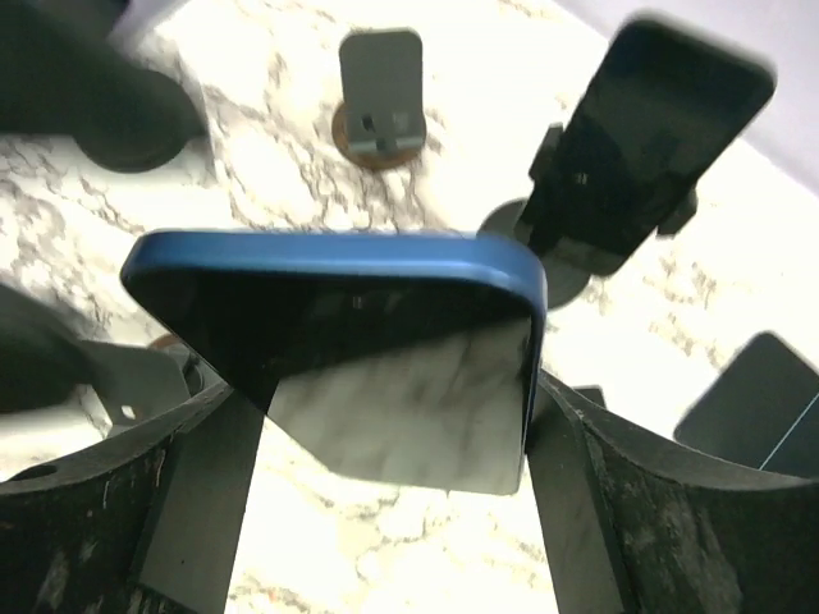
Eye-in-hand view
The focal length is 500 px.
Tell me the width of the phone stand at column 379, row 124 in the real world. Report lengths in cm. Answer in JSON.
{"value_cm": 6.8}
